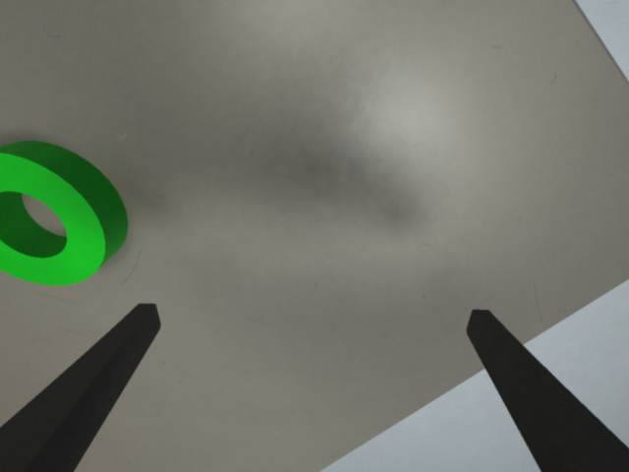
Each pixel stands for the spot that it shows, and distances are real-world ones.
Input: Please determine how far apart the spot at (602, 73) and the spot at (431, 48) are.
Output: 6.9 cm
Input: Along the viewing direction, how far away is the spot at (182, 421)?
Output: 24.0 cm
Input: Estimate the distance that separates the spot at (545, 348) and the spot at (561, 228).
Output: 159.8 cm
